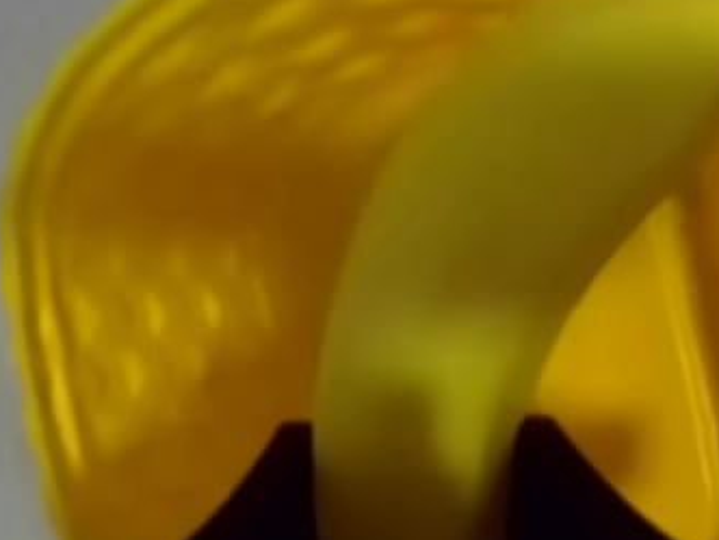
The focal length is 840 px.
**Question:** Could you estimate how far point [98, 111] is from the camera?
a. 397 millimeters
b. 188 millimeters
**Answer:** b

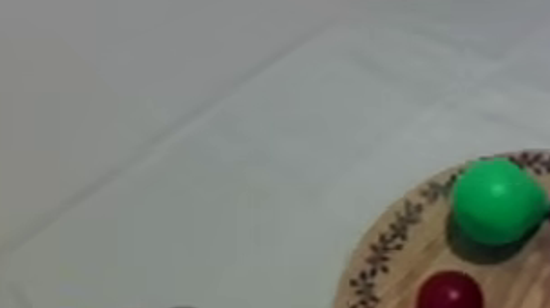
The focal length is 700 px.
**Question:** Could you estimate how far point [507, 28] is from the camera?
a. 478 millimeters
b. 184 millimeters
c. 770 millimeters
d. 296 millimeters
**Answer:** c

